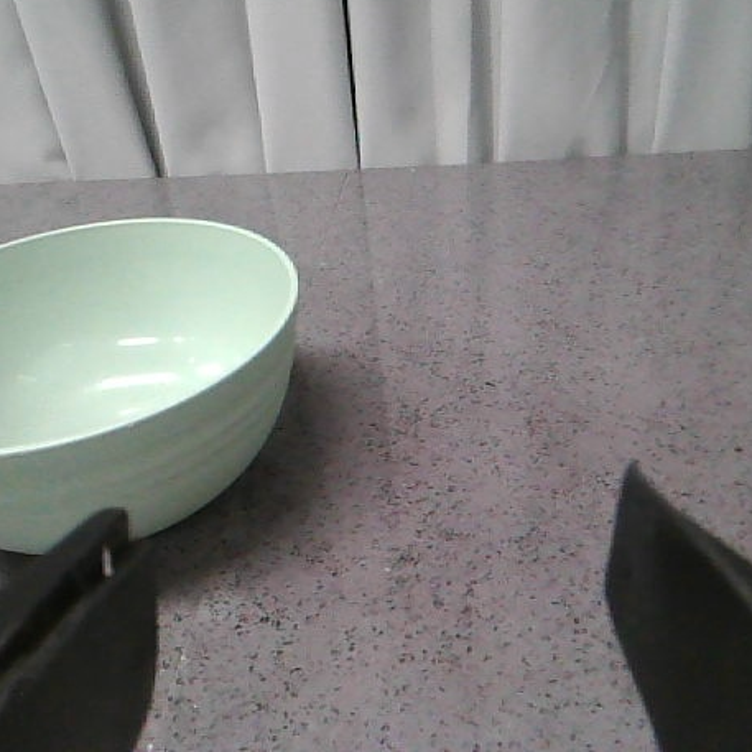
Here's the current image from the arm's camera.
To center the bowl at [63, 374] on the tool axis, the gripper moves 16.6 cm left and 10.2 cm down.
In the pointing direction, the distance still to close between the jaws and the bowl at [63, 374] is 30.6 cm.
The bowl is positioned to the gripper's left.
